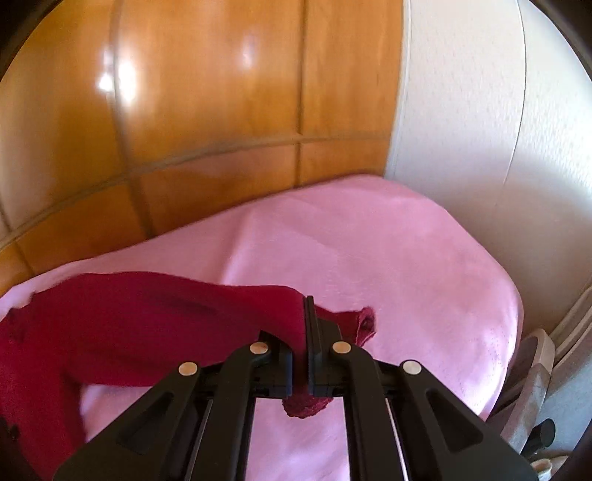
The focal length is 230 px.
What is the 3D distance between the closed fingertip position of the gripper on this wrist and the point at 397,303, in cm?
17.8

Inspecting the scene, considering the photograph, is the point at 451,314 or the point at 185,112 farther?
the point at 185,112

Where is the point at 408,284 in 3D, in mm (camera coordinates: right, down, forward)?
(151, 46, 273)

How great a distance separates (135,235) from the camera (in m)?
0.43

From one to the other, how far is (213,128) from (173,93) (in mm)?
119

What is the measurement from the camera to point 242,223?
35.3cm

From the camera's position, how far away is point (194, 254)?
0.30 metres

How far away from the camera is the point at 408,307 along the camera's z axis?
0.813 ft

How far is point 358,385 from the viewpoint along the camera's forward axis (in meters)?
0.06

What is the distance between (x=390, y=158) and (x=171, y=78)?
662 millimetres

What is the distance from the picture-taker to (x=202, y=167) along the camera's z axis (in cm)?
43.9

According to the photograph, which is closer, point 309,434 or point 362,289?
point 309,434

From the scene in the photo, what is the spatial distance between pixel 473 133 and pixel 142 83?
76.2cm

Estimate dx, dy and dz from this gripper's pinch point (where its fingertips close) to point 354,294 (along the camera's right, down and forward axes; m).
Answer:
(0.071, 0.017, 0.135)

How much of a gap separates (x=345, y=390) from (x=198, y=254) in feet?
0.94

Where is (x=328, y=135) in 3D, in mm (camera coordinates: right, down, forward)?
(89, -296, 539)

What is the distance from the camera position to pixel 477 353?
0.19 meters

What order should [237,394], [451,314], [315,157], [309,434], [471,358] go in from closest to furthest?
[237,394], [309,434], [471,358], [451,314], [315,157]

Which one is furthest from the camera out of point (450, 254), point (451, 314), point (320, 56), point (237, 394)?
point (320, 56)

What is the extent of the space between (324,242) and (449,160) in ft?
1.62

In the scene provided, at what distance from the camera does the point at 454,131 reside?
443mm

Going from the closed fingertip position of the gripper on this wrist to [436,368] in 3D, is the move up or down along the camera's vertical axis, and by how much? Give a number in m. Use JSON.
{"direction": "down", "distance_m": 0.092}

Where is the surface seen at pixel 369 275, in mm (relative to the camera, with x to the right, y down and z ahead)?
(98, 33, 285)

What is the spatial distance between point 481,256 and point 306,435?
40.2 cm

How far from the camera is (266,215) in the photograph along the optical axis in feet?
1.21

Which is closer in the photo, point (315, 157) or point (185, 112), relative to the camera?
point (185, 112)

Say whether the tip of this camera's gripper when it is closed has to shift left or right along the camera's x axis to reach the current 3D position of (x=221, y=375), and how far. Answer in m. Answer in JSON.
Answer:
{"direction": "left", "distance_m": 0.024}
